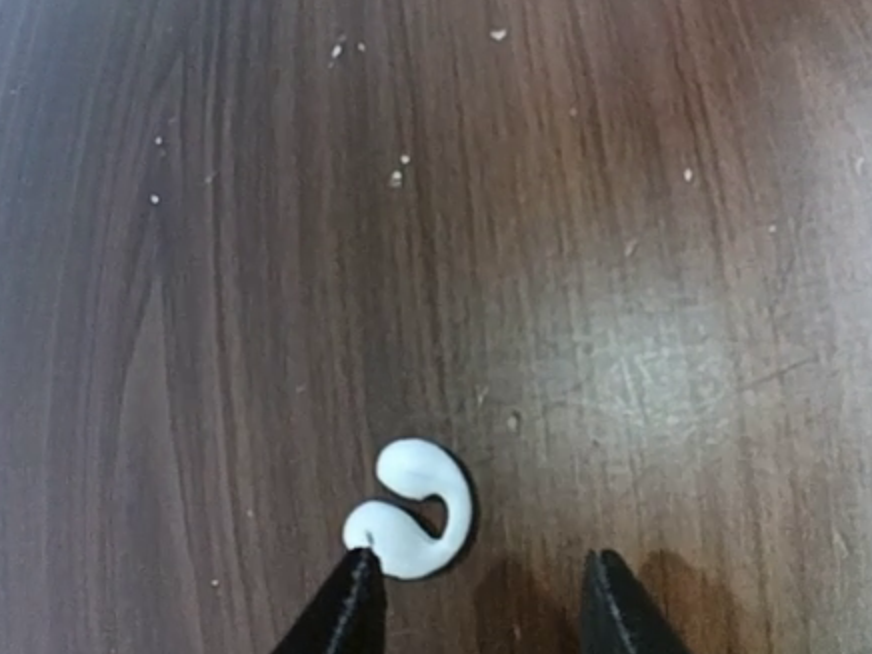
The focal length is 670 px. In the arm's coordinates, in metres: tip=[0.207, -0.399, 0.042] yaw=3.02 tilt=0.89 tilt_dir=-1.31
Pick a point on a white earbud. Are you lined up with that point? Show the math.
White earbud: pixel (455, 505)
Going straight down, the gripper lands at: (548, 561)
Offset right in the image ≈ -0.020 m
Offset up in the image ≈ 0.012 m
Image right, in the arm's axes = (cos(yaw), sin(yaw)) = (cos(3.02), sin(3.02)) = (-0.993, 0.121)
Image up, in the arm's axes = (-sin(yaw), cos(yaw)) = (-0.121, -0.993)
Move = offset right × image right + offset up × image up = -0.020 × (-0.993, 0.121) + 0.012 × (-0.121, -0.993) = (0.018, -0.014) m
Goal = tip + move = (0.207, -0.399) + (0.018, -0.014) = (0.225, -0.413) m
Length of the move = √(0.018² + (-0.014)²) = 0.023 m
Lined up (within 0.02 m)? 0.023 ≥ 0.02, so no
